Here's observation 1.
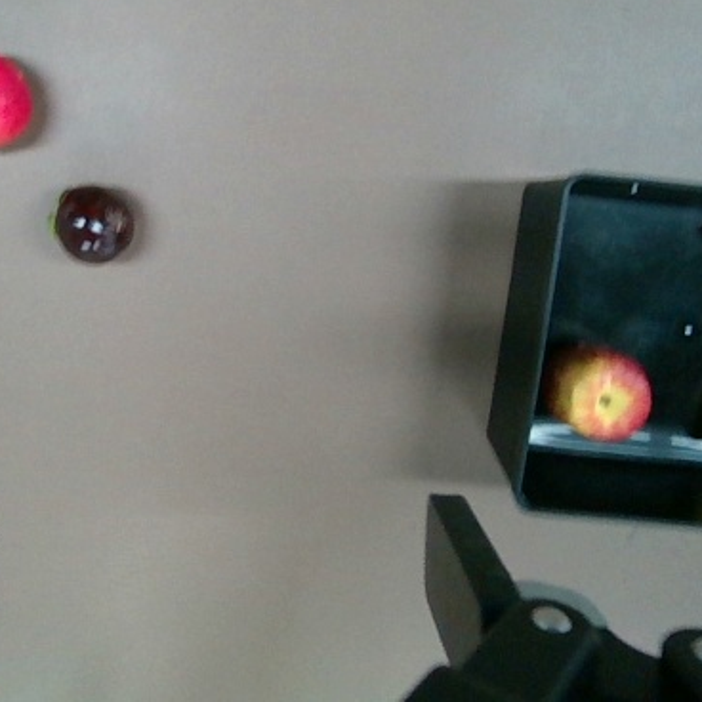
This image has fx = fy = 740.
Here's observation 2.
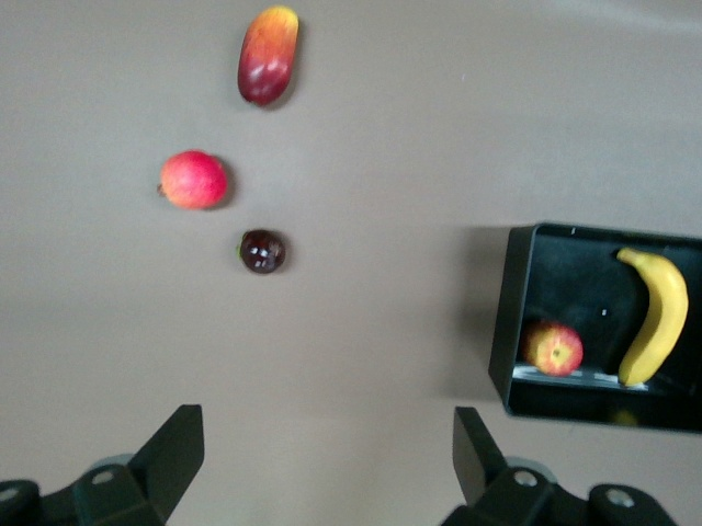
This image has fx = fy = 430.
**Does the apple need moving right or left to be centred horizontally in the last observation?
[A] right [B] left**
[B]

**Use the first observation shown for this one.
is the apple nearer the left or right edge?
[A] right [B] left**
[A]

